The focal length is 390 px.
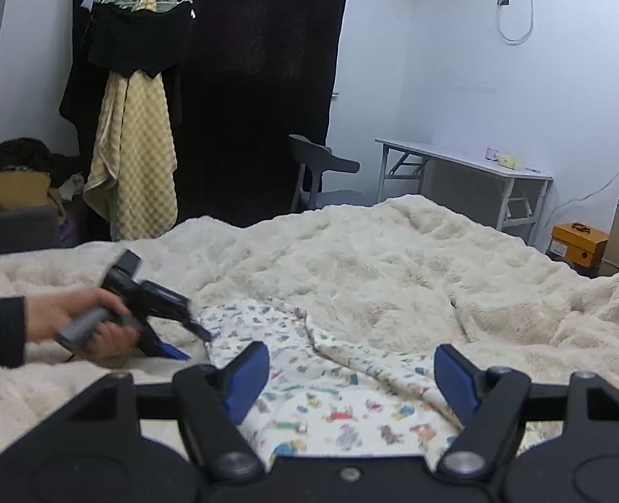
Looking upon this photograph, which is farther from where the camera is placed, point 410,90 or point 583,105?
point 410,90

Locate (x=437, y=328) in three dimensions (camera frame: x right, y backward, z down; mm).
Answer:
(236, -681, 143)

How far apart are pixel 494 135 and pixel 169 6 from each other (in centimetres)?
186.7

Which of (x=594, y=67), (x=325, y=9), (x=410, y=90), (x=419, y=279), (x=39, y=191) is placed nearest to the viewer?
(x=419, y=279)

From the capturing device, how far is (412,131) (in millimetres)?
2651

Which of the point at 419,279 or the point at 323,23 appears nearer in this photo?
the point at 419,279

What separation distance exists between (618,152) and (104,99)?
2292 millimetres

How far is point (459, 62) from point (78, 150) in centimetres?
238.7

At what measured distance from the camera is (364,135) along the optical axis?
2.68 meters

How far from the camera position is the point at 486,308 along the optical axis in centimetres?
69.5

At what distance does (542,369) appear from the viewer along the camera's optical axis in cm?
41.1

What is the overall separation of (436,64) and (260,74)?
1227mm

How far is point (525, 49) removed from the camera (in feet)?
5.71

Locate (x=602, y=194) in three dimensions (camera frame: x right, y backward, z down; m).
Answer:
(1.411, -1.478, -0.291)

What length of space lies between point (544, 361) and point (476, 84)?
7.161 ft

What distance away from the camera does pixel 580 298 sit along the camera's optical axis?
0.59 meters

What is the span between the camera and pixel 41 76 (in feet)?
5.27

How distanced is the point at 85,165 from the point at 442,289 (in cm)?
185.8

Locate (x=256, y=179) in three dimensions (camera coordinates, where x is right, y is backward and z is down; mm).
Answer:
(-319, -2263, -424)

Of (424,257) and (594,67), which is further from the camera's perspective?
(594,67)

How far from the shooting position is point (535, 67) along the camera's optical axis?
170.8cm

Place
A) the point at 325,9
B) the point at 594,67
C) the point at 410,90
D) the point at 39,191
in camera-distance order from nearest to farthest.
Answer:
the point at 39,191 → the point at 594,67 → the point at 325,9 → the point at 410,90

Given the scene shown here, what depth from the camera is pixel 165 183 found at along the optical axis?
1470mm
